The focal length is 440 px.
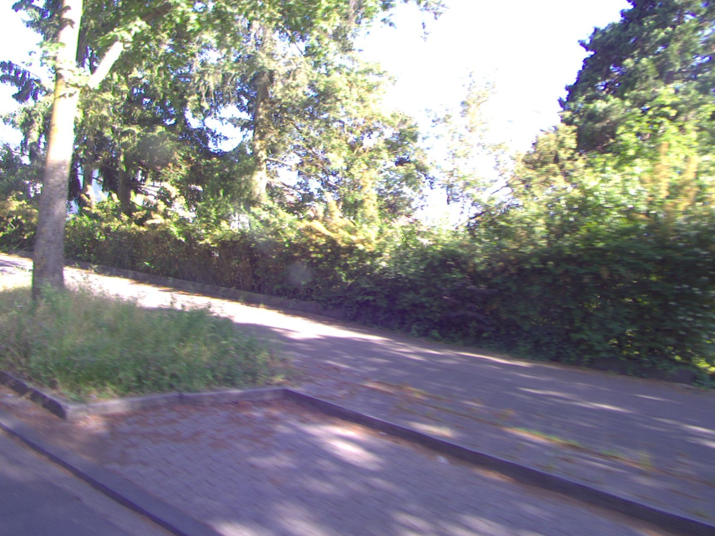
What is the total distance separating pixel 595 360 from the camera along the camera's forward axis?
24.8ft

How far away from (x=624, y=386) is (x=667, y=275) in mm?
1856

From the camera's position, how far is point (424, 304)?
9.06 m

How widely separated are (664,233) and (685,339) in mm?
1696

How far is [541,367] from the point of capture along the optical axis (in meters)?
7.20

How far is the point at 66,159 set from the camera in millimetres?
5947

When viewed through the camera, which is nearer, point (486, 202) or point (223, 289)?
point (486, 202)

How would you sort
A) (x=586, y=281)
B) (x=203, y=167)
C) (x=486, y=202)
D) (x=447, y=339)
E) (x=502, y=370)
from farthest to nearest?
(x=203, y=167)
(x=486, y=202)
(x=447, y=339)
(x=586, y=281)
(x=502, y=370)

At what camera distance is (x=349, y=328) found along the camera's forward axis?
9.05 m

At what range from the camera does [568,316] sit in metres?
7.69

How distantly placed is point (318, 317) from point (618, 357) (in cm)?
582

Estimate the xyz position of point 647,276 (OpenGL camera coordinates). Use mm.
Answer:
(4688, -133, -7210)

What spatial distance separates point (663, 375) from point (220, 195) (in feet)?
37.6

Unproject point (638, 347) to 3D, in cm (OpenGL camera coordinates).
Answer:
(458, -125, -724)

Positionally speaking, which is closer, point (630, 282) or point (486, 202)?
point (630, 282)

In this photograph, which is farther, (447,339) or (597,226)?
(447,339)

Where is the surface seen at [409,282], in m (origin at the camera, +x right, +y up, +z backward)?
(1.10, -0.30, -9.32)

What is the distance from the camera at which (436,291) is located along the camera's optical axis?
8922 mm

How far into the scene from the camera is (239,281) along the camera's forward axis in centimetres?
1183

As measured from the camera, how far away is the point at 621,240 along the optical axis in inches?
287

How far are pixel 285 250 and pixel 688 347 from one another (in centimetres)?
823

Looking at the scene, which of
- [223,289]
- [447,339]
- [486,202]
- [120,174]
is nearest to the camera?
[447,339]

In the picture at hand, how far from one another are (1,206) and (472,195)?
737 inches
